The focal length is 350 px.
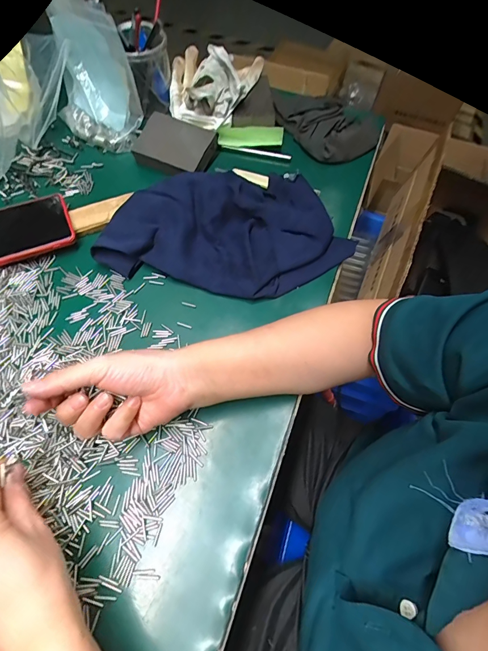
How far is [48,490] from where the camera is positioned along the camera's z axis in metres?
0.306

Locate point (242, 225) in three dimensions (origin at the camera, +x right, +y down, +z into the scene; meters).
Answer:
(-0.002, -0.123, 0.431)

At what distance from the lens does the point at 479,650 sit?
0.168m

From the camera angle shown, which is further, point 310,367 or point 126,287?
point 126,287

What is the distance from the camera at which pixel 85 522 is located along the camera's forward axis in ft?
0.988

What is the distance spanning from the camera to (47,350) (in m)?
0.368

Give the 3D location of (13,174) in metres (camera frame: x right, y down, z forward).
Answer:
(-0.314, -0.205, 0.478)

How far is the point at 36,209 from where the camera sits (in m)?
0.524

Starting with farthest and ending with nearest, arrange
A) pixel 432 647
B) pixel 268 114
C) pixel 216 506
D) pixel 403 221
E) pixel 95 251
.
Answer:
pixel 403 221 → pixel 268 114 → pixel 95 251 → pixel 216 506 → pixel 432 647

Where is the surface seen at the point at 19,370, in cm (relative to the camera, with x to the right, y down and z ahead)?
(-23.0, 4.6, 36.0)

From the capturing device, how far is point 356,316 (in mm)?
326

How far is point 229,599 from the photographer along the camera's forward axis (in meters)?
0.282

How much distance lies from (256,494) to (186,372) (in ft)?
0.424

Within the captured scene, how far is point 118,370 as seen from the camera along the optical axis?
0.909ft

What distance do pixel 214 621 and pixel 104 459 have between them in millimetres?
159

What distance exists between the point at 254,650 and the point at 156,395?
34.8 cm

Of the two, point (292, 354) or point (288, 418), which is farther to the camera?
point (288, 418)

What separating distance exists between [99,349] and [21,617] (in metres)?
0.219

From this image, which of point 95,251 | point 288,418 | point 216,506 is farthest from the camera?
point 95,251

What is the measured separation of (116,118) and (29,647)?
56.9 cm

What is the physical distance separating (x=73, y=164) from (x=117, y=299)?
235 millimetres

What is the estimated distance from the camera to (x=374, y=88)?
4.729 ft
